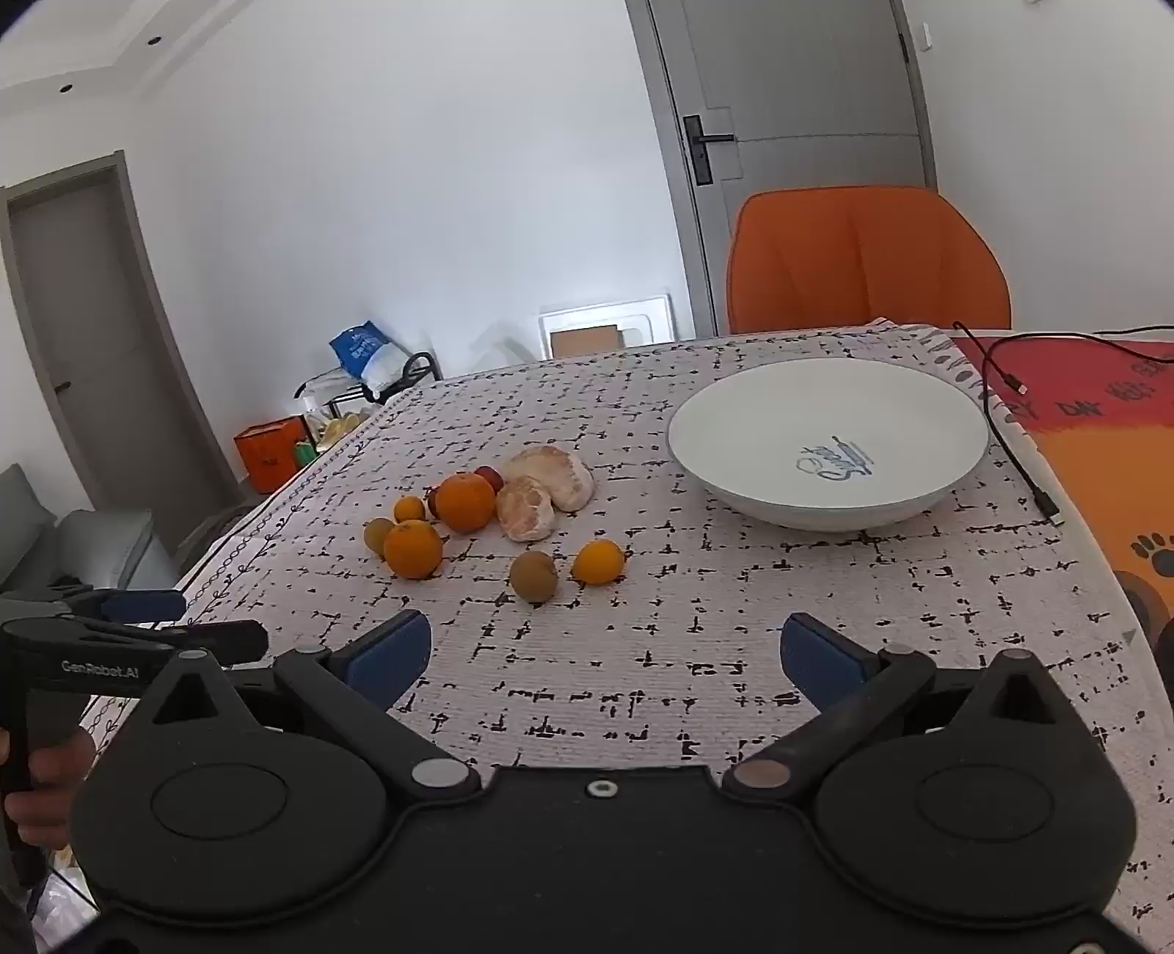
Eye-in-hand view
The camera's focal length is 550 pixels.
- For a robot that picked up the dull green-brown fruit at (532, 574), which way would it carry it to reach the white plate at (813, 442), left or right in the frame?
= right
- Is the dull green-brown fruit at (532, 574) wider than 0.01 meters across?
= yep
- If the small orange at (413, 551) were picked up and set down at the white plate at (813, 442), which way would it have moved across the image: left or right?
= right
